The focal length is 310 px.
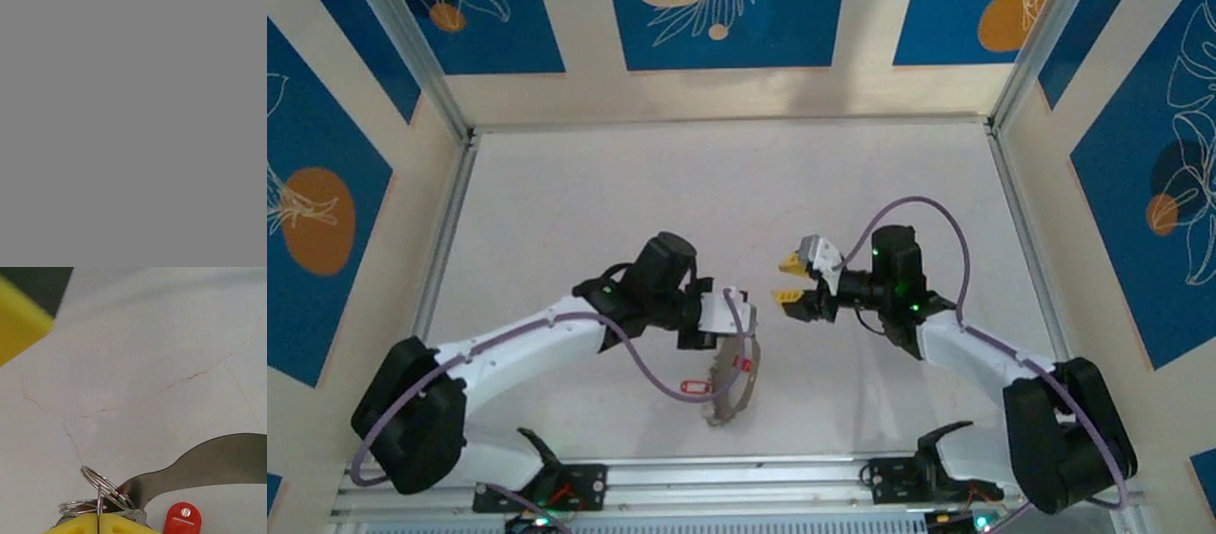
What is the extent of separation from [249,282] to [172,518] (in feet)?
0.649

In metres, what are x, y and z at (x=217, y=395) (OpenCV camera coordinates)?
(0.061, -0.003, 0.236)

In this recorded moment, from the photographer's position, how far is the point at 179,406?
0.783 feet

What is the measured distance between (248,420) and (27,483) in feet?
0.565

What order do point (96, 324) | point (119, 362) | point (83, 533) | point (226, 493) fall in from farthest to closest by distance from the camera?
1. point (96, 324)
2. point (119, 362)
3. point (226, 493)
4. point (83, 533)

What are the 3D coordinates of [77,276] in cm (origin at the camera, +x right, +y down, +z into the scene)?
(-5.7, -12.5, 31.2)

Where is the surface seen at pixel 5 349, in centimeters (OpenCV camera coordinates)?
(-3.7, -1.5, 8.7)

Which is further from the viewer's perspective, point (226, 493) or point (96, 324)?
point (96, 324)

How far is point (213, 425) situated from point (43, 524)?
145mm

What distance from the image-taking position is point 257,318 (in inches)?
10.04

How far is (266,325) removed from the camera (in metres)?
0.251

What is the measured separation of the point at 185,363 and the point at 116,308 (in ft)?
0.283

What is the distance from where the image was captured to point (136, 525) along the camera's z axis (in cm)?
8.1

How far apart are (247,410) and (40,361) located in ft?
0.588

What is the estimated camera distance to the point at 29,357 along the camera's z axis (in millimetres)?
285

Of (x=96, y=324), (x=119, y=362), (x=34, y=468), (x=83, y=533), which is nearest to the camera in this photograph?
(x=83, y=533)

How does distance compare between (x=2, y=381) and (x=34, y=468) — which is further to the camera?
(x=2, y=381)

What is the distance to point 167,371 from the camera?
0.252 metres

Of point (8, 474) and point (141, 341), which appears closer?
point (8, 474)

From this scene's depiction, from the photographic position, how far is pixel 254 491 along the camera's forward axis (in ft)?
0.677

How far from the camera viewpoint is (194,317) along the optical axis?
0.266 meters

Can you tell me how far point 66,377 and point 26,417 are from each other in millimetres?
50

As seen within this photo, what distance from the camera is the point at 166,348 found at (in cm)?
26.0
